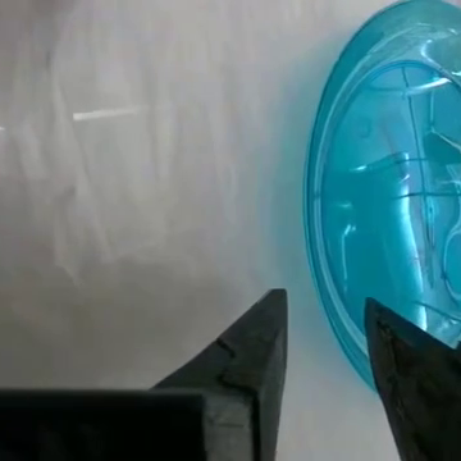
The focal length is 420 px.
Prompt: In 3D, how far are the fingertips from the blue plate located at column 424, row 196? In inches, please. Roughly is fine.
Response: Around 3in to the blue plate.

